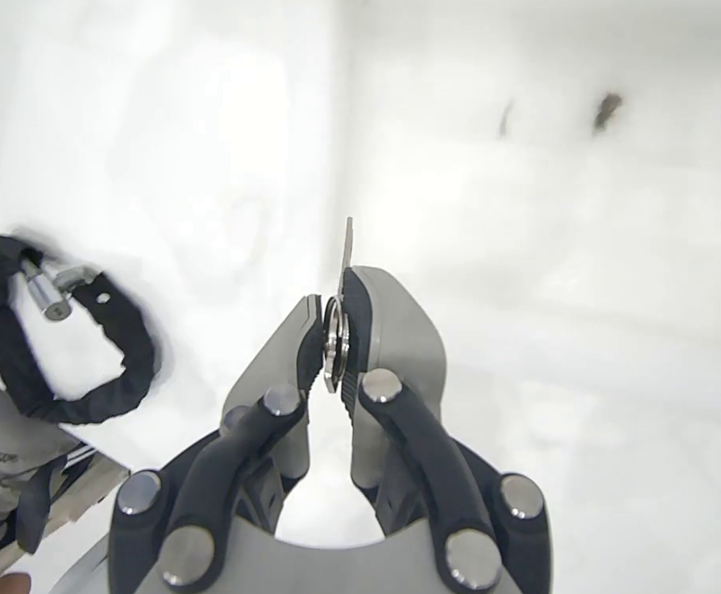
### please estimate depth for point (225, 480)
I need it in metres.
0.069m

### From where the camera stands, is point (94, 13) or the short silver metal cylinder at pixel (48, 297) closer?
point (94, 13)

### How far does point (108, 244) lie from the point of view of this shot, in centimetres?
26.7cm

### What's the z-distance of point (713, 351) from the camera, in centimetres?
18.7cm

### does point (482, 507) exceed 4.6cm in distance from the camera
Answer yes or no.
yes

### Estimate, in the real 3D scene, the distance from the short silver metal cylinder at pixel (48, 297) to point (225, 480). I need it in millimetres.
267mm

